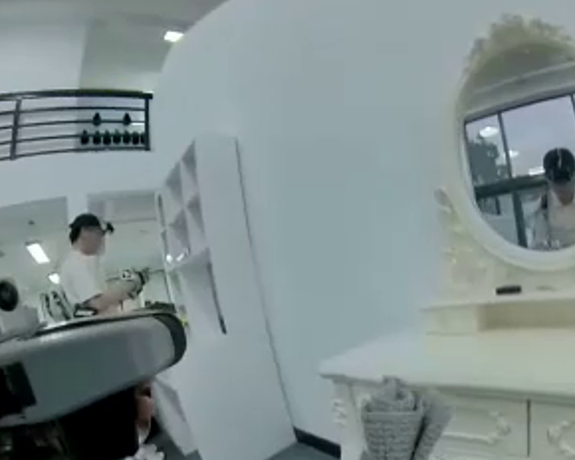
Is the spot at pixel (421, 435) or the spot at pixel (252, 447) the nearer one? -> The spot at pixel (421, 435) is nearer.
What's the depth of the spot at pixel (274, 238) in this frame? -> The camera is 159.1 cm from the spot at pixel (274, 238).
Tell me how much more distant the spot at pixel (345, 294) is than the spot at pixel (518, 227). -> by 53.2 cm
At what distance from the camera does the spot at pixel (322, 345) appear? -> 131.6 cm.
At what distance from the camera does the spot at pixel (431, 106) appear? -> 87.7 cm or so.
